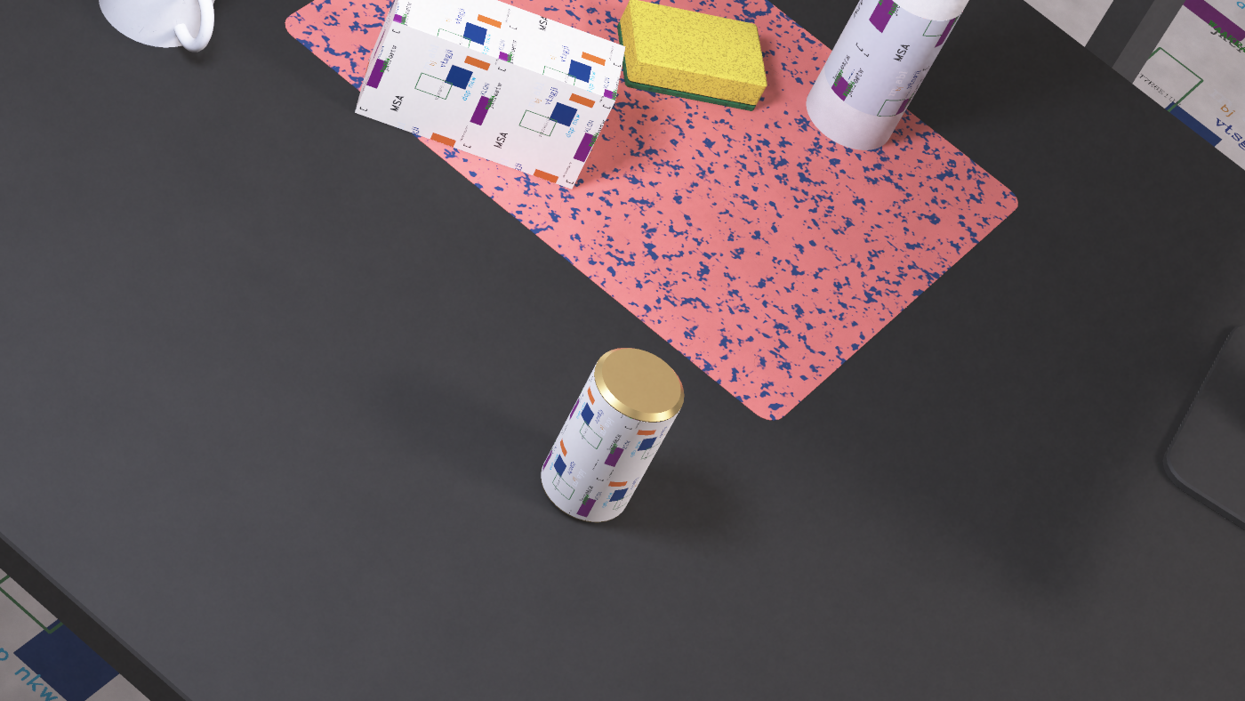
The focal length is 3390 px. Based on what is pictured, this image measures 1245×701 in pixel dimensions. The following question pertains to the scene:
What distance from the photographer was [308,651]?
223.6 cm

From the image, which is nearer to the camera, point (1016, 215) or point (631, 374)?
point (631, 374)

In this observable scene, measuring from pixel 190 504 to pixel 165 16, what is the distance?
44.1cm

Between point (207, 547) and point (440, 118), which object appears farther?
point (440, 118)

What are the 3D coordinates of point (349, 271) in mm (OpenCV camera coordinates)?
(-199, -58, 2479)

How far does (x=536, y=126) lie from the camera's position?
8.459ft

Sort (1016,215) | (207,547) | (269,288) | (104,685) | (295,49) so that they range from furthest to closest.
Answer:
(104,685)
(1016,215)
(295,49)
(269,288)
(207,547)

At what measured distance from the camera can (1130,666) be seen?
249.3cm

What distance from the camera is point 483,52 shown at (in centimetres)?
253.4

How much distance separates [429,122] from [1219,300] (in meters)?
0.69

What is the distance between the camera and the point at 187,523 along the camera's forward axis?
227.2 cm

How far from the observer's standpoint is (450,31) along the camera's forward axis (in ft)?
8.32

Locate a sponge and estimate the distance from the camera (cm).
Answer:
(692, 55), 272.6 cm

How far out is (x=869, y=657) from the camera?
94.80 inches

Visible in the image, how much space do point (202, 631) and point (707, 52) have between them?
2.471ft

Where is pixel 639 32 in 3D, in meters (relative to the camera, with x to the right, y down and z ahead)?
(0.014, -0.255, 2.722)

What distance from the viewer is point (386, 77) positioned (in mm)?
2562

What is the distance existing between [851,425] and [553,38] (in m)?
0.37

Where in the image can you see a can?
(612, 434)
